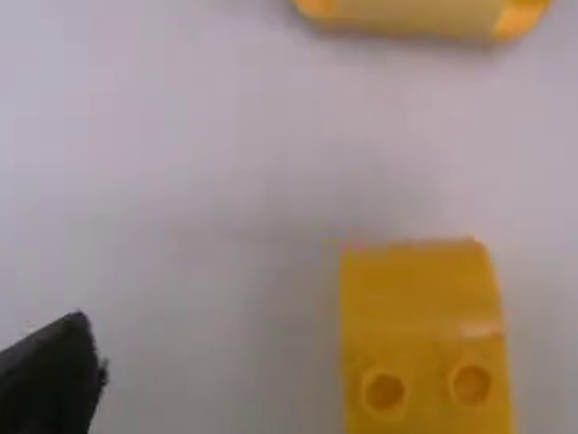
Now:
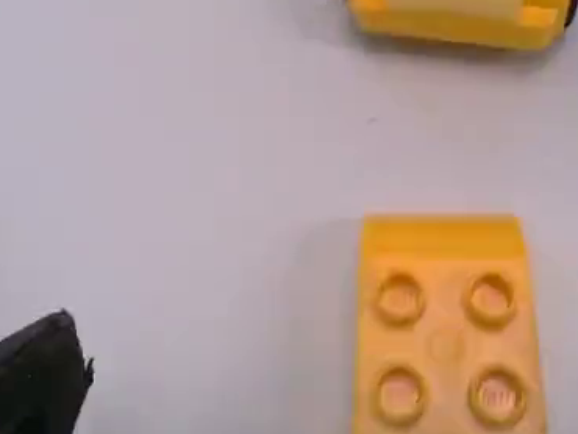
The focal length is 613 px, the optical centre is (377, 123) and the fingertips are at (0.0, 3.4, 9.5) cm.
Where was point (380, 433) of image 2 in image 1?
out of view
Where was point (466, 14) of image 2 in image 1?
[436, 17]
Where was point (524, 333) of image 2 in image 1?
[500, 403]
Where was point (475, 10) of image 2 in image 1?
[448, 14]
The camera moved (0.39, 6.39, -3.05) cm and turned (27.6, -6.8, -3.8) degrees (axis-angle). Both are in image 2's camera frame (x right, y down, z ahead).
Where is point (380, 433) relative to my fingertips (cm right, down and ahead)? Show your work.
Match in image 1: out of view, so can't triangulate
Depth by eye ≈ 9.5 cm
Right of the camera = (x - centre x) · depth / focal length = (380 - 377) · 9.5 / 613 = 0.0 cm
Down from the camera = (y - centre y) · depth / focal length = (433 - 123) · 9.5 / 613 = 4.8 cm
Offset = (right, down, depth) - fingertips = (0.0, 4.8, 9.5) - (0.0, 3.4, 9.5) = (0.0, 1.4, 0.0) cm
Between the fingers? maybe
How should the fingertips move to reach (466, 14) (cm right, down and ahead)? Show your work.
Match in image 1: (436, 17)
Lens distortion: small
Without the rotation = (436, 17) rotated by (-27.6, 6.8, 3.8) degrees = (513, 328)
Shift in y = 328 - 14 = 314 px
Pixels from centre = 328 - 123 = 205 px
Depth = (focal length · move down - pixels from centre · move ahead) / shift = (613 · 6.39 - 205 · (-3.05)) / 314 = (3917.07 - (-625.25)) / 314 = 4542.32 / 314 = 14.5 cm
Right of the camera = (x - centre x) · depth / focal length = (466 - 377) · 14.5 / 613 = 2.1 cm
Down from the camera = (y - centre y) · depth / focal length = (14 - 123) · 14.5 / 613 = -2.6 cm
Offset = (right, down, depth) - fingertips = (2.1, -2.6, 14.5) - (0.0, 3.4, 9.5) = (2.1, -6.0, 5.0) cm
Between the fingers? no
